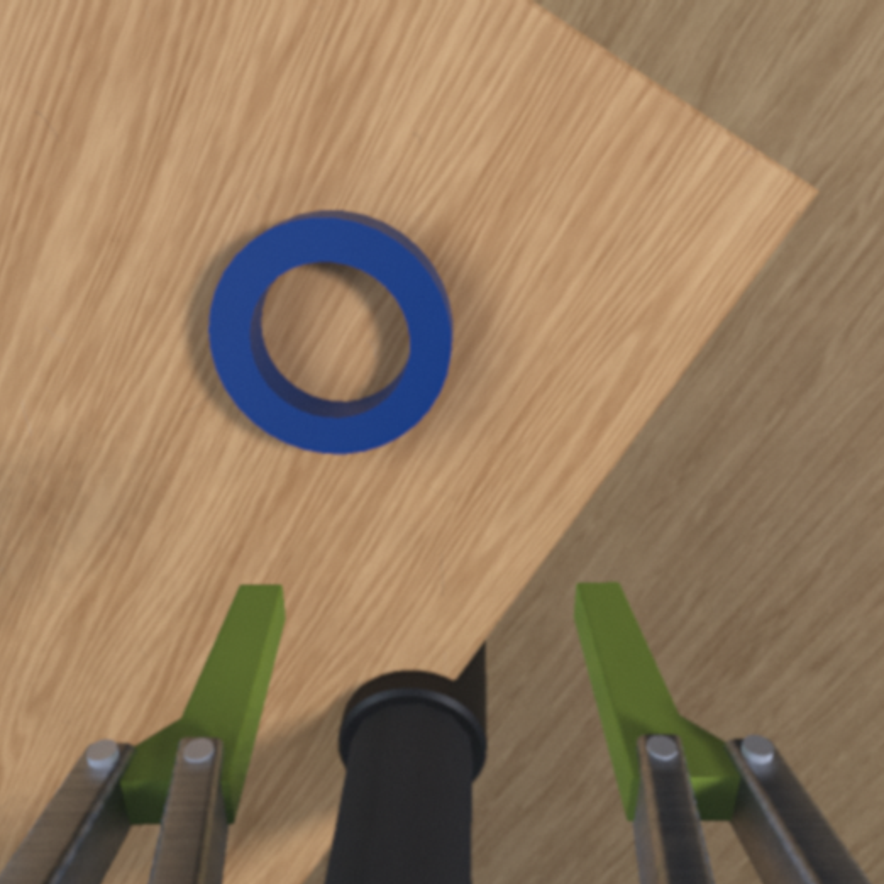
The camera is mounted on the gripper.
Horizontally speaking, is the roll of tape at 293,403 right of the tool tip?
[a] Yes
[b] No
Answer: b
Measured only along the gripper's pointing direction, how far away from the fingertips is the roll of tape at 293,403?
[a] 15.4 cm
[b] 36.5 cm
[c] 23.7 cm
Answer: c
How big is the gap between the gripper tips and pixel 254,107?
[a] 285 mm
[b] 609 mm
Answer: a
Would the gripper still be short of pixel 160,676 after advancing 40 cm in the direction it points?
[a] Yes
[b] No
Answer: b
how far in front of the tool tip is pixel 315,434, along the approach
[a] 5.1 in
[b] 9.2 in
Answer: b
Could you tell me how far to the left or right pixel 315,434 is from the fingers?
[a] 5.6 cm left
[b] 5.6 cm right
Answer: a
